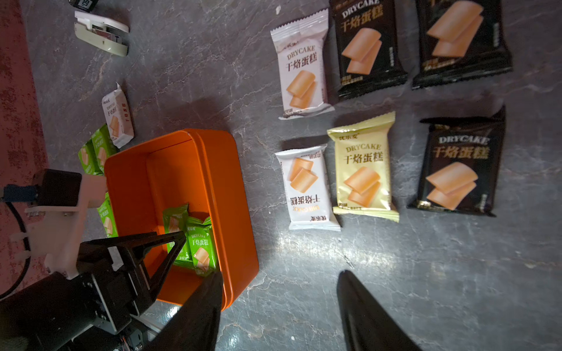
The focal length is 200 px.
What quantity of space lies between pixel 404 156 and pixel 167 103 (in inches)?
12.11

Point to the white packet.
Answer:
(301, 63)

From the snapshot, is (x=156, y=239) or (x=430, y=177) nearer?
(x=430, y=177)

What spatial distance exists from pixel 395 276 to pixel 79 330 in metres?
0.294

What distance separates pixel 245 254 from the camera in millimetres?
232

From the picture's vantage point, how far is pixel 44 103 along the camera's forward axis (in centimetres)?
47.6

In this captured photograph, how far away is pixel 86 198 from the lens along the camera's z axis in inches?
7.58

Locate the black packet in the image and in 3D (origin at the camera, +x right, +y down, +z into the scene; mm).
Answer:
(457,167), at (132, -4, 144)

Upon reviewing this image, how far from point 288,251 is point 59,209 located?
0.732 feet

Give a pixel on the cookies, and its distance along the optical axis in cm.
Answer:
(369,45), 15.9 cm

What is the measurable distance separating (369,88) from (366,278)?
0.558ft

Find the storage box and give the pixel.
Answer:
[226,182]

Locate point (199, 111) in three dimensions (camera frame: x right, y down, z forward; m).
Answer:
(-0.105, -0.076, 0.266)

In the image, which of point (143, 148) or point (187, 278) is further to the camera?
point (187, 278)

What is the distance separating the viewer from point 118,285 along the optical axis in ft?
0.609

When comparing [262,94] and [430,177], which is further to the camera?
[262,94]

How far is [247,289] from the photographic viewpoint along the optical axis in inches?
10.53

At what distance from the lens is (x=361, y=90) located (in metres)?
0.173

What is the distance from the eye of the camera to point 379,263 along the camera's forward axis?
0.628 feet

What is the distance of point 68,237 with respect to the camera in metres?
0.180

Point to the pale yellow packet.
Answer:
(363, 165)

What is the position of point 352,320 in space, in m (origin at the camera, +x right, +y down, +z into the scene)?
(0.031, 0.057, 0.082)
